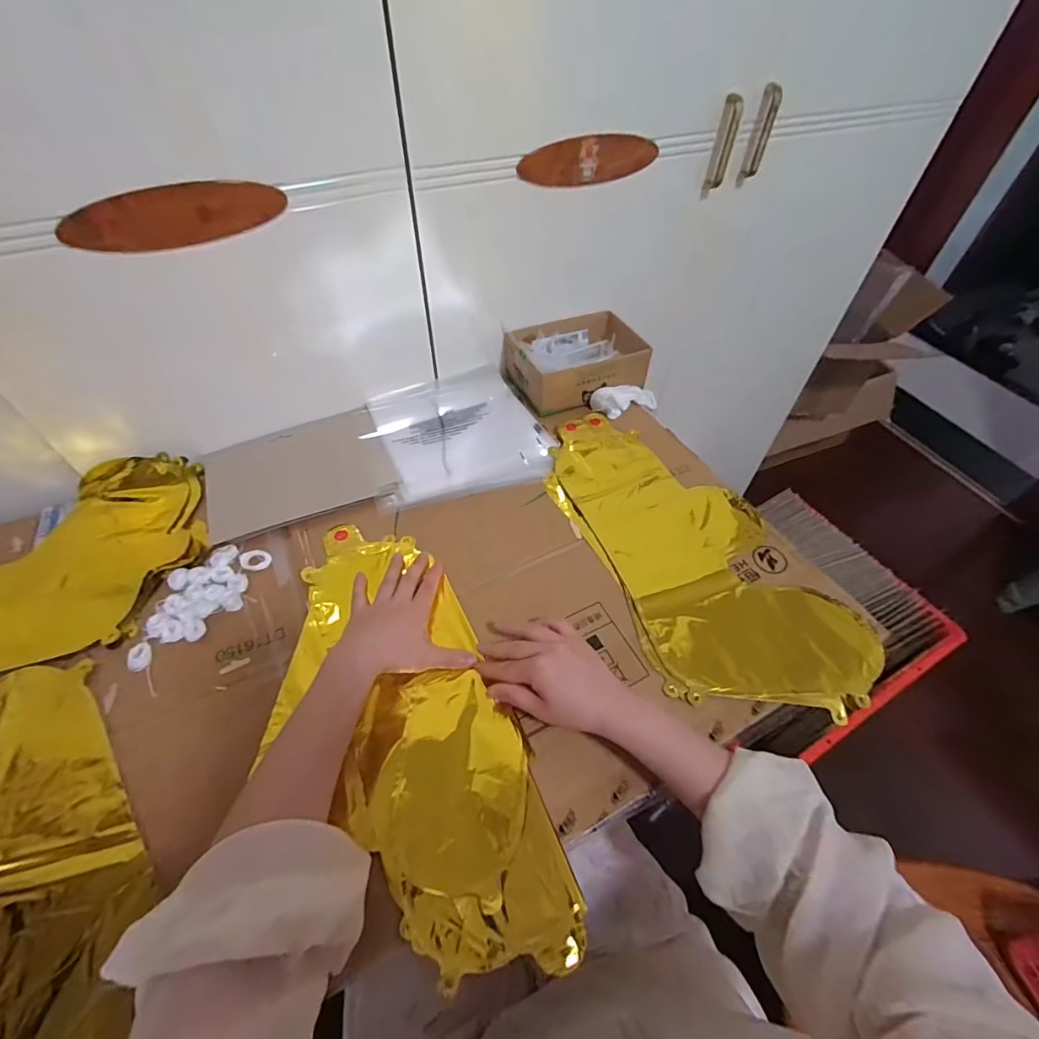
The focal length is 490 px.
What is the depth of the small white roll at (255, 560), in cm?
52.6
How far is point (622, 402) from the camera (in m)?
0.696
